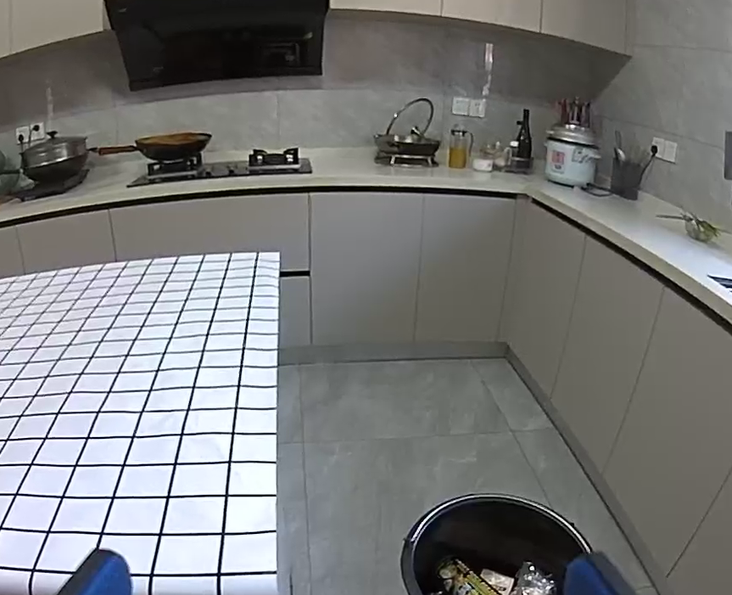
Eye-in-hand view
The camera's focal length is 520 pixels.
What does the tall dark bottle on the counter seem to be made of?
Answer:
Glass
What depth does the camera see pixel (209, 210) at (m)?
Answer:
1.92 m.
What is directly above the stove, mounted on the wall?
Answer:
A black range hood is above the stove.
I wonder if the L-shaped counter at pixel (655, 227) is further away from the camera than pixel (472, 45). Reply YES or NO.
Answer:
NO.
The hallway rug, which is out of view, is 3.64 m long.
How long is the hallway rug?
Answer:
3.64 m
Which has the larger depth value, the spot at pixel (472, 587) or pixel (288, 131)?
Answer:
Pixel (288, 131).
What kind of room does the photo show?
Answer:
It shows a kitchen with fitted cabinets and a stove.
